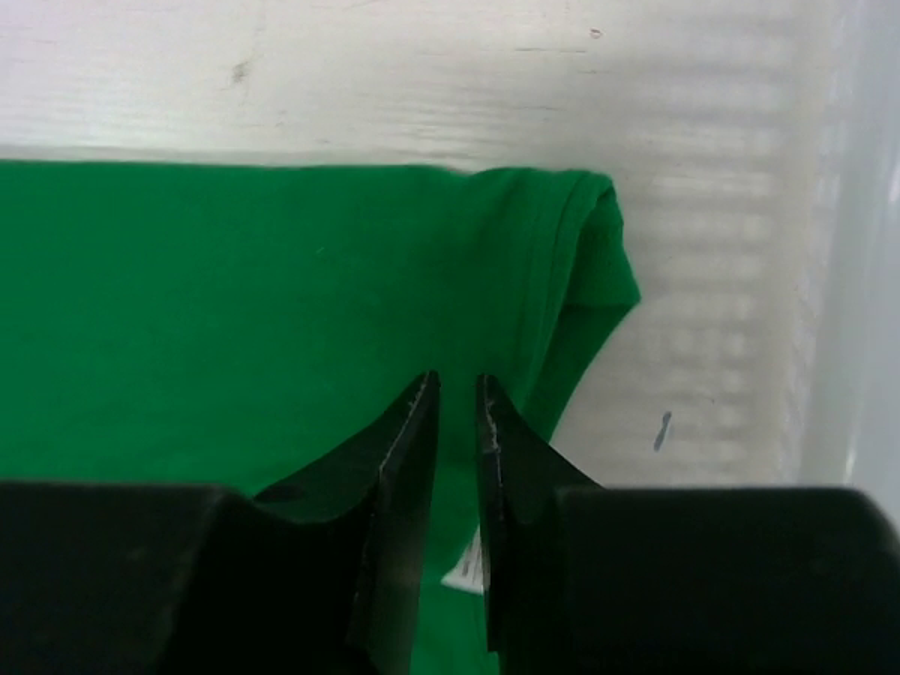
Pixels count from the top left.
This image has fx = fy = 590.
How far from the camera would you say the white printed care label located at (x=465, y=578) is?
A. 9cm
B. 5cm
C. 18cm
C
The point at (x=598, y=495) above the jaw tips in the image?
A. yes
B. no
B
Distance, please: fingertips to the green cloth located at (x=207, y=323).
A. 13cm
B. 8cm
B
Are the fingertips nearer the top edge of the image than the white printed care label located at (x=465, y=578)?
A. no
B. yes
B
